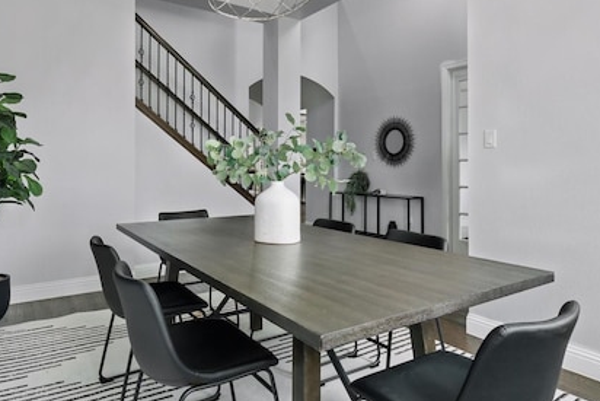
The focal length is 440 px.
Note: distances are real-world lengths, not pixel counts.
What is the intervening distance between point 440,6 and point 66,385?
554 cm

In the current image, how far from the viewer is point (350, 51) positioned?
682cm

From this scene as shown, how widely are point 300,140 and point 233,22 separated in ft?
16.4

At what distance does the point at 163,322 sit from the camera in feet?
4.46

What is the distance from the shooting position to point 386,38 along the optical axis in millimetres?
6224

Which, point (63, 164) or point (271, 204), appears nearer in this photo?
point (271, 204)

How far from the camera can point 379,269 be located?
1.68 m

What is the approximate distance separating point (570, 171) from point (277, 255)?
1.81 metres

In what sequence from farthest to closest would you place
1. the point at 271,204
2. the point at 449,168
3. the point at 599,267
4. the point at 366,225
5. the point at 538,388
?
the point at 366,225 > the point at 449,168 > the point at 599,267 > the point at 271,204 > the point at 538,388

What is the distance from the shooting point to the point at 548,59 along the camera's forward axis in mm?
2643

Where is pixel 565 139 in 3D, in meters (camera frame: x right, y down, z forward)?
(1.50, -0.36, 2.60)

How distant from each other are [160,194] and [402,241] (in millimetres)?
3162

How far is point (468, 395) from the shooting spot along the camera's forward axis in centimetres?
111

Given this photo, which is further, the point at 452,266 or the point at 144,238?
the point at 144,238

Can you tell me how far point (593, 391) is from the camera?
2.41 m

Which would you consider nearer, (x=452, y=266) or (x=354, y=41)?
(x=452, y=266)

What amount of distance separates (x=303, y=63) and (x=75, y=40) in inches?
150

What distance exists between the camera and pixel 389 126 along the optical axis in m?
6.23

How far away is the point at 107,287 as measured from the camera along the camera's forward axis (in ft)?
6.68

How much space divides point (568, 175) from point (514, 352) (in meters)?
1.89

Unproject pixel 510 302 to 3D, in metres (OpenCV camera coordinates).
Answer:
(1.32, 0.63, 2.96)

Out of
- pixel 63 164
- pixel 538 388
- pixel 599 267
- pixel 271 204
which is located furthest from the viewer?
pixel 63 164

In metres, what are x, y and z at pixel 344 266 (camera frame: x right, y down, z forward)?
(0.16, 0.24, 1.71)
